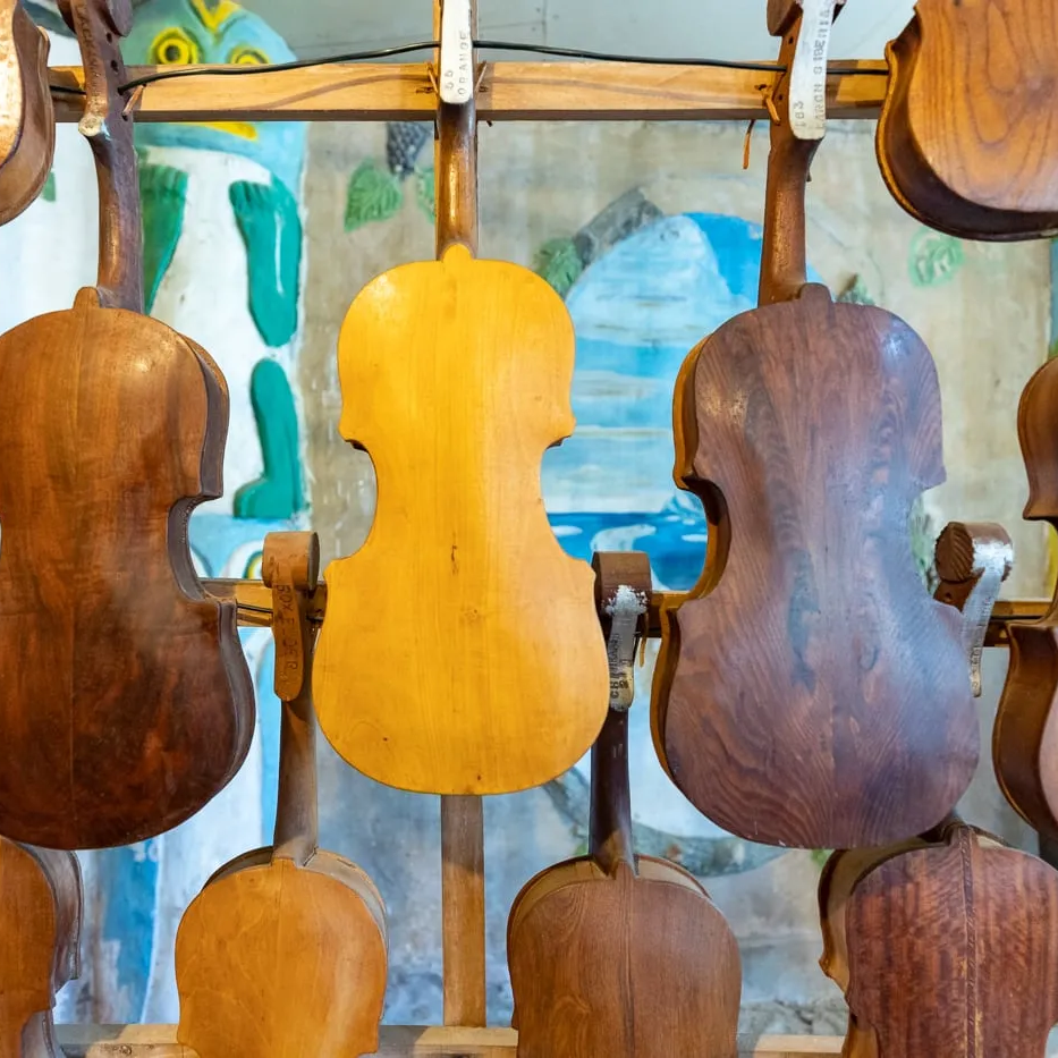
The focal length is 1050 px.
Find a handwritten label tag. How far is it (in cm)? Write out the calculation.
Position in the image: (624, 642)
Edges: (619, 708), (627, 586)
Size in the image = √((627 - 619)² + (708 - 586)²) = 122 px
True size ≈ 8.0 cm
Depth = focal length · true size / size in the image = 1050 · 8.0 / 122 = 68.9 cm
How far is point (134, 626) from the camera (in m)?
0.658
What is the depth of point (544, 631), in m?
0.634
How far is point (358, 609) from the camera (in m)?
0.645
